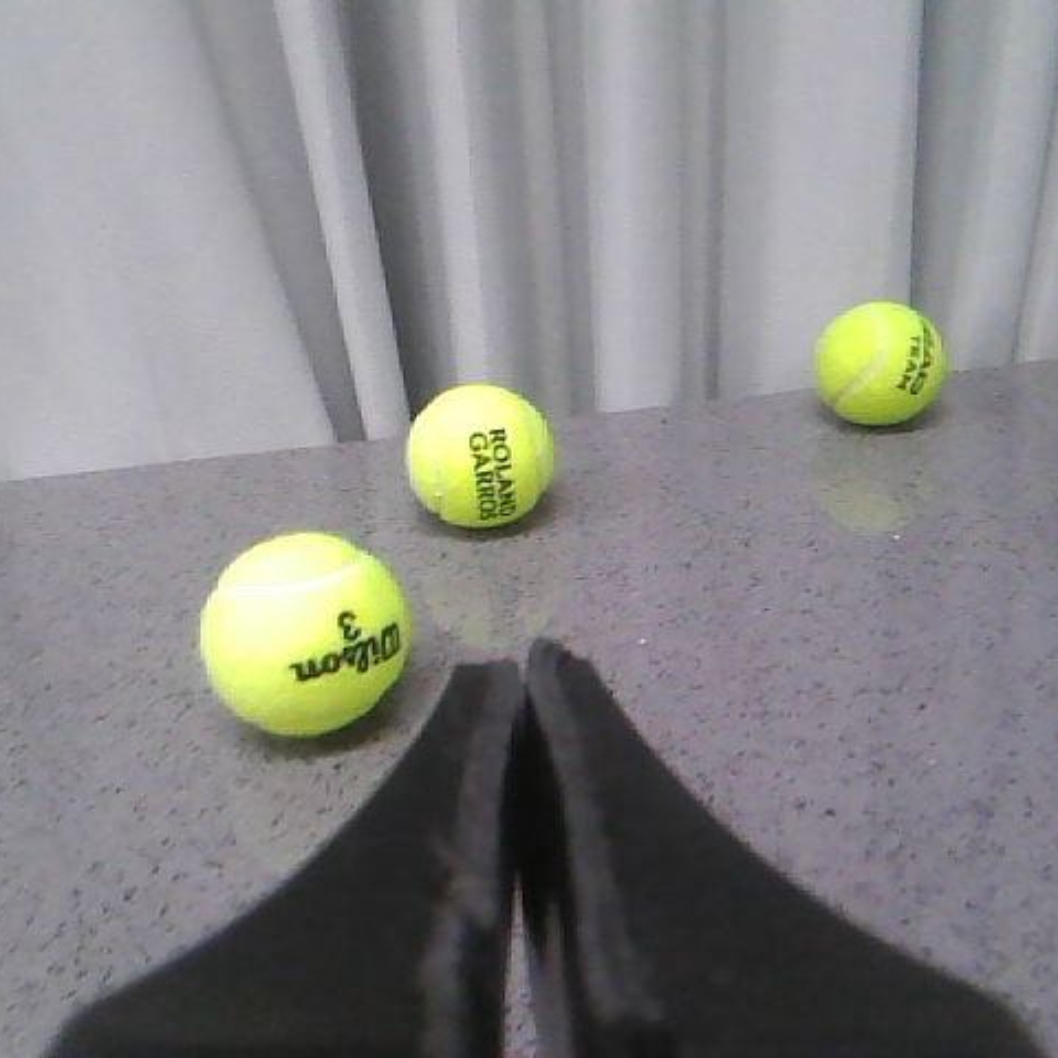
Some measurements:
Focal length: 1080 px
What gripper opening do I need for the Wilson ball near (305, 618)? around 2.6 inches
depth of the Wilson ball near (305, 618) around 13.3 inches
